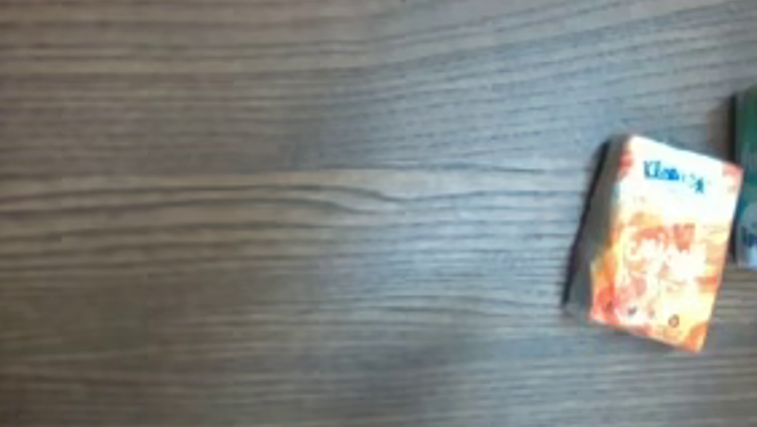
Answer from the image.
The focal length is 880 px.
1. teleop here, will the orange box fit between the pads at 0.027 m open? Yes or no?
No.
